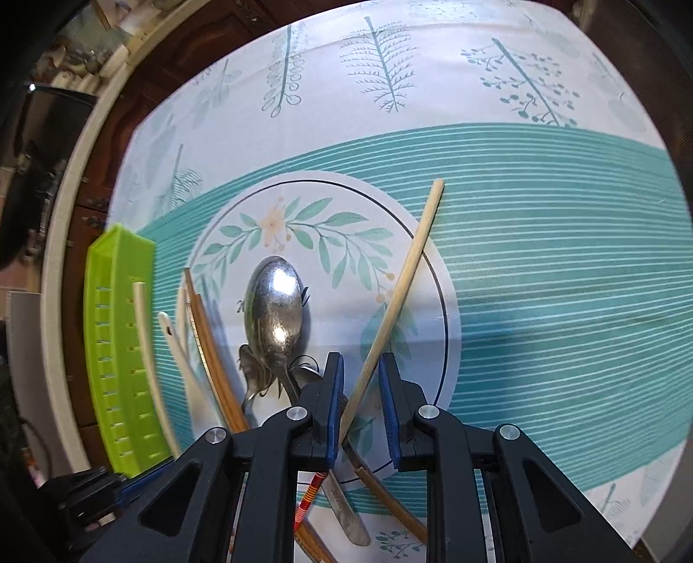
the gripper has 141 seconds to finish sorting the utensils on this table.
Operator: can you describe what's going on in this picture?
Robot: a dark two-fingered gripper is over a table with a leafy printed cloth, with a pale wooden stick between its jaws and a metal spoon, more sticks and a green plastic basket nearby.
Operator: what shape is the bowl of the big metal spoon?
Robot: a rounded oval
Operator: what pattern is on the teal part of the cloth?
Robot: thin white lines
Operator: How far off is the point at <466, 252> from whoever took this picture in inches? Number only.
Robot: 4.8
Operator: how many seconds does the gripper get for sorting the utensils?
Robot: it gets 141 seconds.
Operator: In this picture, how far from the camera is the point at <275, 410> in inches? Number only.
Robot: 5.8
